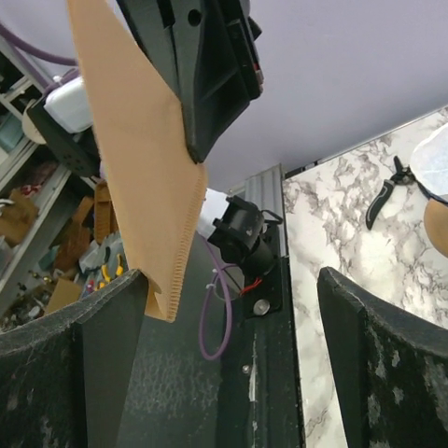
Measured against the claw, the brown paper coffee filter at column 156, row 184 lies left.
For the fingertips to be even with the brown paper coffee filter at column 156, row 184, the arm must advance 4.1 centimetres.
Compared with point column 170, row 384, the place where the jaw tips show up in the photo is higher.
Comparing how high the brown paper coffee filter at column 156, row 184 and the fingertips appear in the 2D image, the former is higher.
